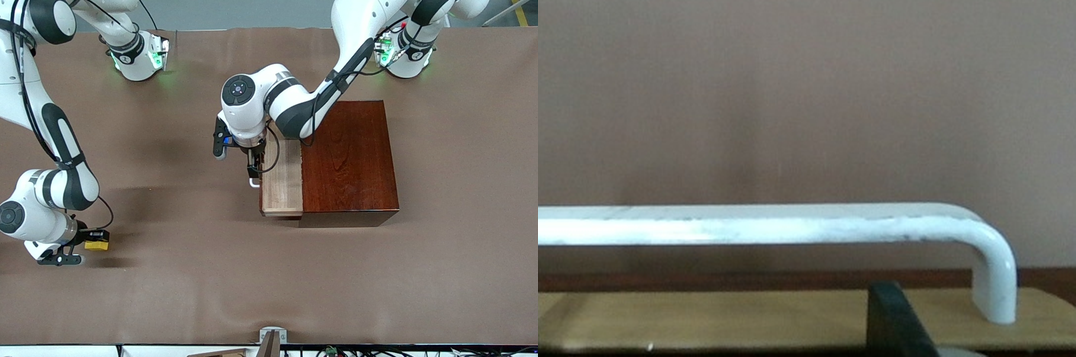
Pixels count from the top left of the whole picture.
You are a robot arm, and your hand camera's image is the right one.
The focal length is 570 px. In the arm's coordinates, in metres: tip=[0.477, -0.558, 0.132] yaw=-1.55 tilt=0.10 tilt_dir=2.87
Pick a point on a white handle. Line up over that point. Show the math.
White handle: pixel (704, 226)
Where the gripper would land: (700, 313)
Error right in the image ≈ 0.001 m
Error up in the image ≈ 0.023 m
Image right, in the arm's axes = (cos(yaw), sin(yaw)) = (cos(-1.55), sin(-1.55)) = (0.021, -1.000)
Image up, in the arm's axes = (-sin(yaw), cos(yaw)) = (1.000, 0.021)
Move = error right × image right + error up × image up = 0.001 × (0.021, -1.000) + 0.023 × (1.000, 0.021) = (0.023, -0.001) m
Goal = tip + move = (0.477, -0.558) + (0.023, -0.001) = (0.500, -0.559) m
Length of the move = √(0.023² + (-0.001)²) = 0.023 m
Already lined up (within 0.02 m)? 0.023 ≥ 0.02, so no
